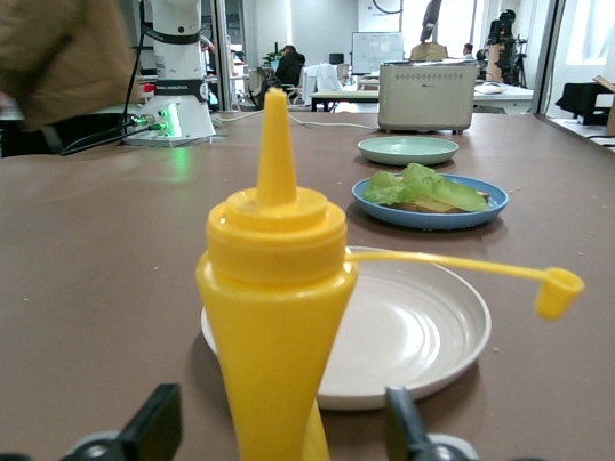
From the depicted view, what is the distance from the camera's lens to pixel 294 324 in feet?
0.359

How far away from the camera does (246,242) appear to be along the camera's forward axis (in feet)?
0.341

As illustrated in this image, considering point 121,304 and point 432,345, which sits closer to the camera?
point 432,345

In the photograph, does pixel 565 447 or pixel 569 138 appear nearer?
pixel 565 447

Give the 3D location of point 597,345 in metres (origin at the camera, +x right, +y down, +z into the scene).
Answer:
(0.201, 0.080, 0.298)

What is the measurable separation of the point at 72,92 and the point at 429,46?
0.932 metres

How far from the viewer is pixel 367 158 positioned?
0.887m

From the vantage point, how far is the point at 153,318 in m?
0.343

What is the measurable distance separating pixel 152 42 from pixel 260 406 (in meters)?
1.124

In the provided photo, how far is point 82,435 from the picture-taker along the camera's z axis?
234 millimetres

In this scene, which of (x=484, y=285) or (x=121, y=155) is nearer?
(x=484, y=285)

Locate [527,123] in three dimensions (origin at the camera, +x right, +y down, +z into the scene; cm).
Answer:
(67.9, -33.0, 135.5)

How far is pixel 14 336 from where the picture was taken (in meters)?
0.323

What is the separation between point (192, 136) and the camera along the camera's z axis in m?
1.109

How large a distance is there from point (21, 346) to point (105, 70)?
1.012m

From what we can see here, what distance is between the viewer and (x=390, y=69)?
1.165 meters

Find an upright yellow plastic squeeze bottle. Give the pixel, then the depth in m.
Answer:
[276, 344], 0.111 m

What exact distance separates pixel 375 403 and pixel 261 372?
131mm
